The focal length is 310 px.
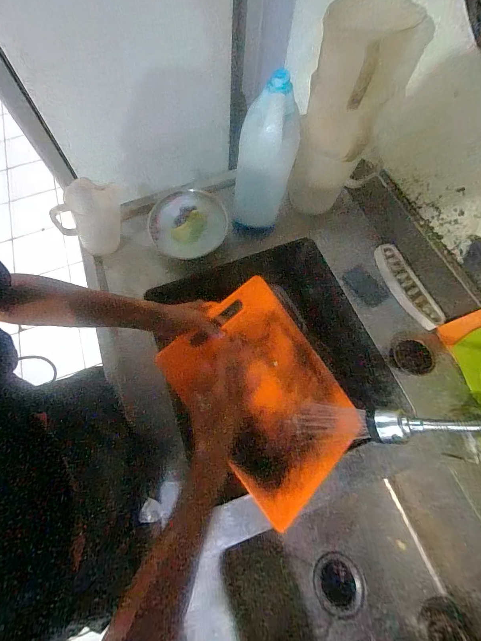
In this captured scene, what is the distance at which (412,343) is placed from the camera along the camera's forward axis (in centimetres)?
73.9

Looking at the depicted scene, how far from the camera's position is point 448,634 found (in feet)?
2.83

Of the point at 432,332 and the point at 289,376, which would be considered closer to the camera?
the point at 289,376

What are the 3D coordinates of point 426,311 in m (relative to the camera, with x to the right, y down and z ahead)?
(0.404, -0.038, 0.749)

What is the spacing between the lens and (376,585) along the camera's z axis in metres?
0.92

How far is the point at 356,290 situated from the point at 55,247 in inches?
74.61

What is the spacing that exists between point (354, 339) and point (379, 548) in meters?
0.56

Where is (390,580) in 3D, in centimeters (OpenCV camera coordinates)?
(34.3, 60.2, 92.6)

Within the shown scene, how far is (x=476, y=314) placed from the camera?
65.9cm

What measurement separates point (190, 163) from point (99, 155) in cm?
29.3

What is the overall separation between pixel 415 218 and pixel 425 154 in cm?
14.0

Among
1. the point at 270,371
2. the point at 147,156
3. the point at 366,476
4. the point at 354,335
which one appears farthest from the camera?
the point at 147,156

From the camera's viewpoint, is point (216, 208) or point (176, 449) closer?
point (176, 449)

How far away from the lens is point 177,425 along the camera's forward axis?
54.1 centimetres

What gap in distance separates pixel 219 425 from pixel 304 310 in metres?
0.38

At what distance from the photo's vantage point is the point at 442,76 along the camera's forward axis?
0.53 metres

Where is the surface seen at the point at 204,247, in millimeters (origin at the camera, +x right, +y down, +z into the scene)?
(-99, -195, 750)

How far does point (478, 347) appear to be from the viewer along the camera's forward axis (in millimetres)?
667

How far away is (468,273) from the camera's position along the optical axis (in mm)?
674

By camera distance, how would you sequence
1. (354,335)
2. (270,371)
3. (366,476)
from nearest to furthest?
(270,371) → (366,476) → (354,335)

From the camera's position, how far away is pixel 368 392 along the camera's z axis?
747 mm

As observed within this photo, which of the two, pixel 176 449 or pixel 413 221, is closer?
pixel 176 449

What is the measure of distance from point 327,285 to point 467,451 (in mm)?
390
